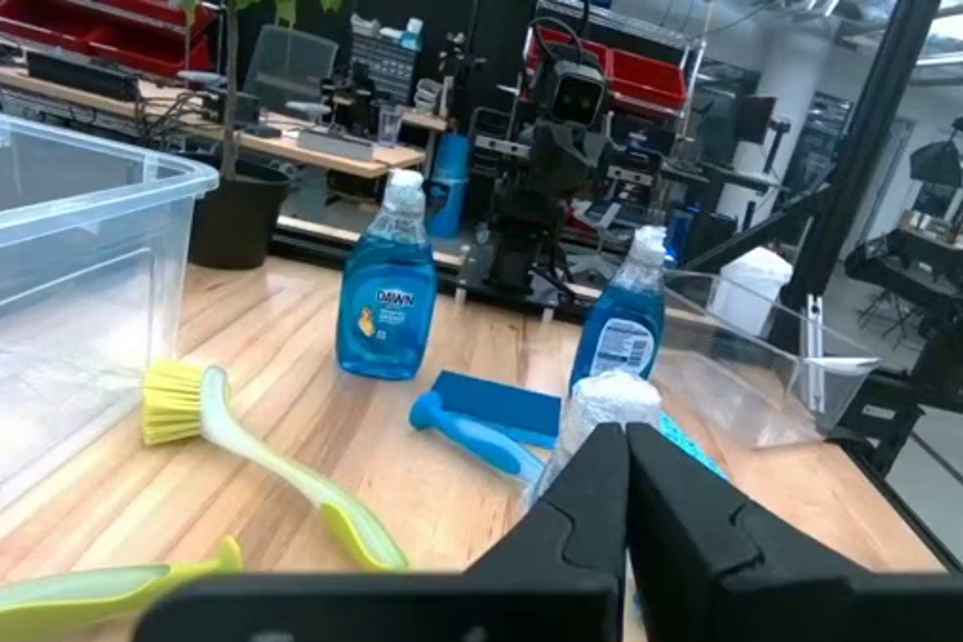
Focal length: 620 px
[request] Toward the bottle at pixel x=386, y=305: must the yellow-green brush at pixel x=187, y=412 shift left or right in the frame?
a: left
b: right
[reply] b
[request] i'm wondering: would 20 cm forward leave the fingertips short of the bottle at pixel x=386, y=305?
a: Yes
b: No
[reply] a
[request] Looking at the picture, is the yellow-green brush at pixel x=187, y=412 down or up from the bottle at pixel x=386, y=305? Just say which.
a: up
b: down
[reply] b
